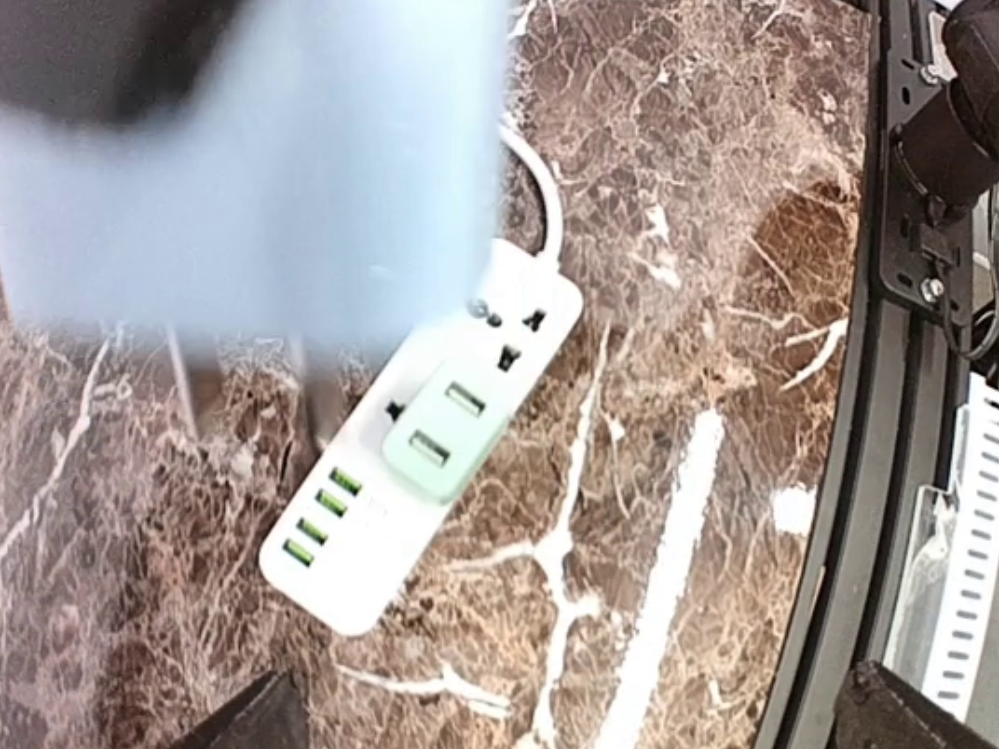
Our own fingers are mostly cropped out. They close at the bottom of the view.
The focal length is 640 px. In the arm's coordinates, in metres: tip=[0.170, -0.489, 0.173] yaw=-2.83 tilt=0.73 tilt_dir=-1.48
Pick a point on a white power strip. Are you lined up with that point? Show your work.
White power strip: pixel (364, 552)
Where the gripper would land if lowered vertically: (501, 624)
Error right in the picture ≈ -0.051 m
Error up in the picture ≈ 0.028 m
Picture right, in the arm's axes = (cos(yaw), sin(yaw)) = (cos(-2.83), sin(-2.83)) = (-0.952, -0.307)
Picture up, in the arm's axes = (-sin(yaw), cos(yaw)) = (0.307, -0.952)
Move = error right · picture right + error up · picture up = -0.051 · (-0.952, -0.307) + 0.028 · (0.307, -0.952) = (0.057, -0.011) m
Target = tip + move = (0.170, -0.489) + (0.057, -0.011) = (0.227, -0.500) m
Length of the move = √(0.057² + (-0.011)²) = 0.058 m
Lined up (within 0.02 m)? 0.058 ≥ 0.02, so no
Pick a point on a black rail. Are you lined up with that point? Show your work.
Black rail: pixel (860, 485)
Where the gripper would land if lowered vertically: (501, 624)
Error right in the picture ≈ 0.170 m
Error up in the picture ≈ 0.055 m
Picture right, in the arm's axes = (cos(yaw), sin(yaw)) = (cos(-2.83), sin(-2.83)) = (-0.952, -0.307)
Picture up, in the arm's axes = (-sin(yaw), cos(yaw)) = (0.307, -0.952)
Move = error right · picture right + error up · picture up = 0.170 · (-0.952, -0.307) + 0.055 · (0.307, -0.952) = (-0.145, -0.105) m
Target = tip + move = (0.170, -0.489) + (-0.145, -0.105) = (0.025, -0.594) m
Length of the move = √((-0.145)² + (-0.105)²) = 0.179 m
Lined up (within 0.02 m)? 0.179 ≥ 0.02, so no
